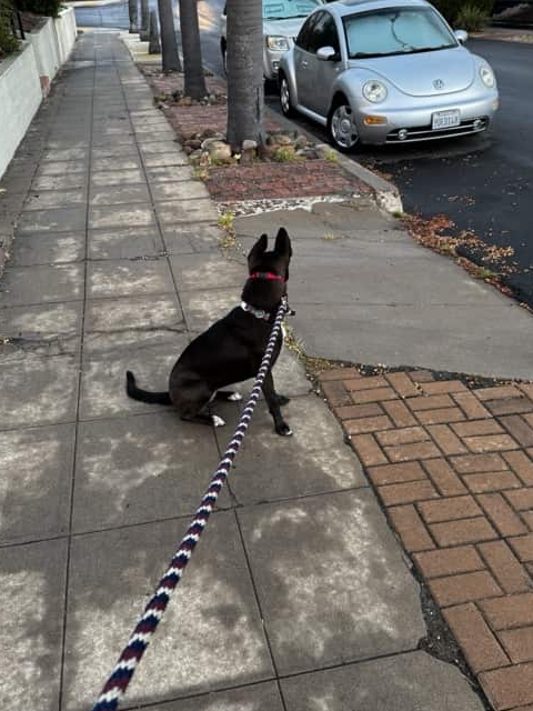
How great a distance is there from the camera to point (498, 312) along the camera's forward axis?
514 centimetres

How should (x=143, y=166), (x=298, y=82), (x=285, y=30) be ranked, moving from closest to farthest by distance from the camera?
(x=143, y=166) → (x=298, y=82) → (x=285, y=30)

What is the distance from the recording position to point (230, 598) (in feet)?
8.63

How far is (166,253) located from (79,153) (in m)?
4.65

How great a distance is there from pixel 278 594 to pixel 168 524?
675mm

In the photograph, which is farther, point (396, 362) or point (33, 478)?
point (396, 362)

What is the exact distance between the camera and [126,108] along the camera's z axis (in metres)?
13.4

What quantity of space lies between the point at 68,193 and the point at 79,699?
7.02 metres

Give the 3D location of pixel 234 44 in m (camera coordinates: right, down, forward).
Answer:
(-0.43, -4.19, 8.86)

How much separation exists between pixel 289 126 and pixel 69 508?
959 centimetres

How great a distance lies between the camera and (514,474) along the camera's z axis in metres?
3.32

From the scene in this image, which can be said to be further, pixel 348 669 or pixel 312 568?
pixel 312 568

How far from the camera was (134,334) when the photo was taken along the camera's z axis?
15.9 feet

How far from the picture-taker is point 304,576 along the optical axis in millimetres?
2740

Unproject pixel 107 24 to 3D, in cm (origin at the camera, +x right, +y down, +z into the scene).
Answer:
(-887, -1833, 3649)

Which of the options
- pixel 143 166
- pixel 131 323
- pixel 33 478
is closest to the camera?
pixel 33 478

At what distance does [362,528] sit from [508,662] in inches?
34.1

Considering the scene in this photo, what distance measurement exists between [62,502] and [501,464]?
231cm

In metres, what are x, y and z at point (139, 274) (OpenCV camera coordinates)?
(-1.16, -0.73, 5.87)

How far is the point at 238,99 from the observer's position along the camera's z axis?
9067 millimetres

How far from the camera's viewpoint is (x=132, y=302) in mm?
5344

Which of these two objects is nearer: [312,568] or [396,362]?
[312,568]

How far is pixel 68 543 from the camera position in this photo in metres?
2.92
